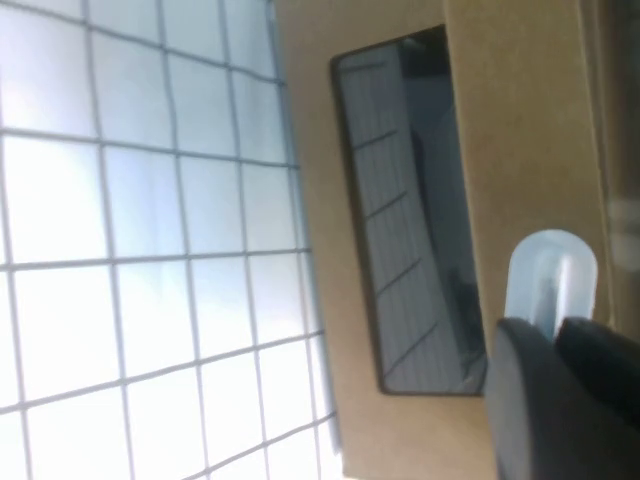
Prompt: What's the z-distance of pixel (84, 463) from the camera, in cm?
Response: 22.6 cm

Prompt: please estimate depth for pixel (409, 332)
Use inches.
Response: 12.4 in

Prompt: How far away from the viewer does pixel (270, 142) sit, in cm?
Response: 34.0 cm

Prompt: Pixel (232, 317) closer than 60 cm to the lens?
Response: yes

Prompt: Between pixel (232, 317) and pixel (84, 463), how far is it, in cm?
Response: 9.6 cm

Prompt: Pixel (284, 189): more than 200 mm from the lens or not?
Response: yes

